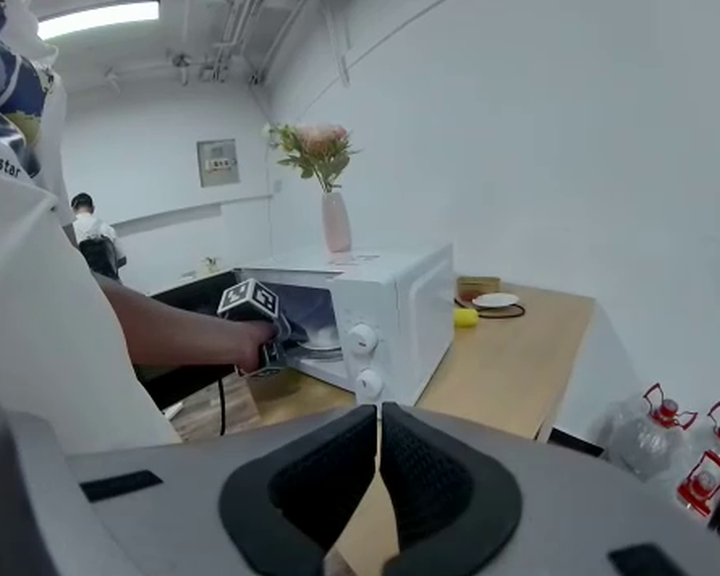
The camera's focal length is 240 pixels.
Measured from the camera, the dish near [321, 347] is 52 centimetres away.
The camera sees the microwave near [379, 300] at a depth of 30 centimetres.
Between point [160, 232] and point [293, 405], the greater distance from the camera belongs to point [160, 232].
Point [565, 104] is at a depth of 54 centimetres.
Point [212, 423] lies at a distance from the microwave near [379, 300] of about 164 centimetres.
The distance of the dish near [321, 347] from point [293, 405] is about 13 centimetres.
The 3D distance between point [565, 104] and point [193, 120] comes to 352 centimetres.
The distance from the camera to point [199, 151] is 245 centimetres.
